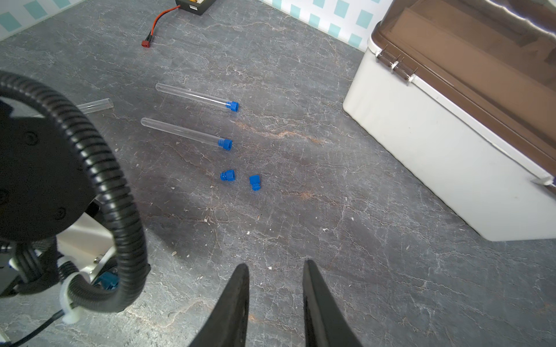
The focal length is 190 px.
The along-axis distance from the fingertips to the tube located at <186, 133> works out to 27cm.
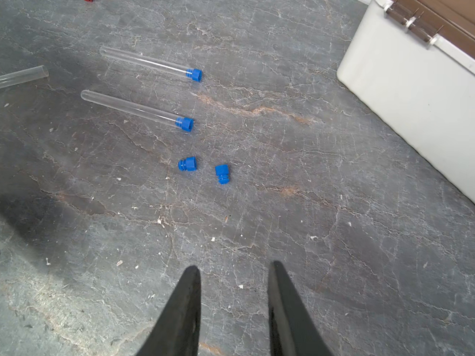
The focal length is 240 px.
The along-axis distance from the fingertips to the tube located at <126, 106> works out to 27cm.
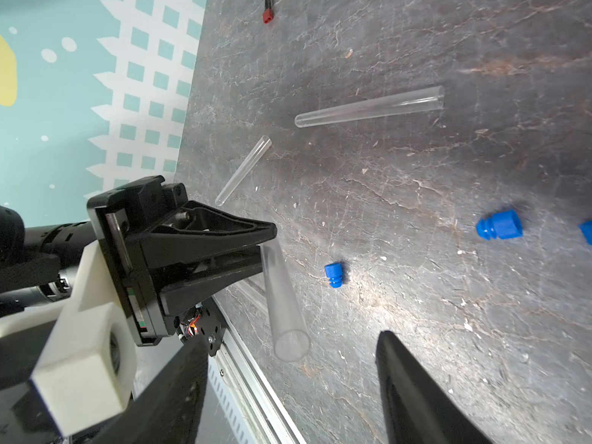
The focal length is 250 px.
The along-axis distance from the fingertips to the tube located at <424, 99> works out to 15cm.
